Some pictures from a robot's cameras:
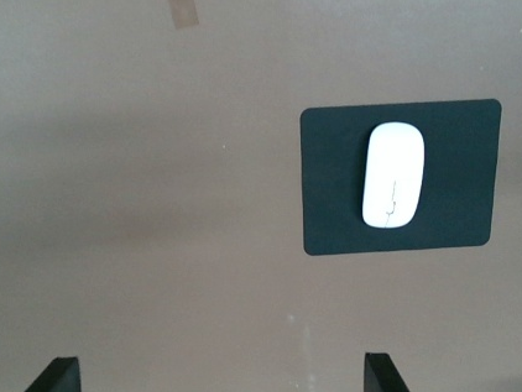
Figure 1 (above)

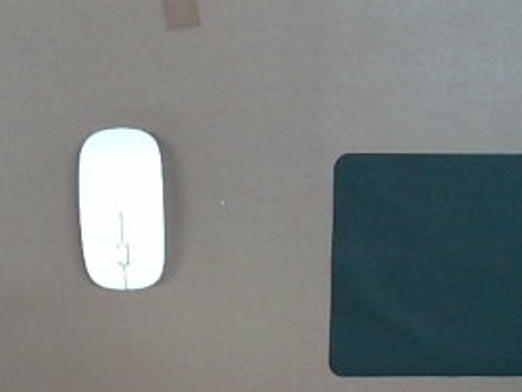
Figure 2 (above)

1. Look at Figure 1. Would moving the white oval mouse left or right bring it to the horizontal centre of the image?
left
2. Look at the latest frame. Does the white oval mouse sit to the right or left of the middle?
left
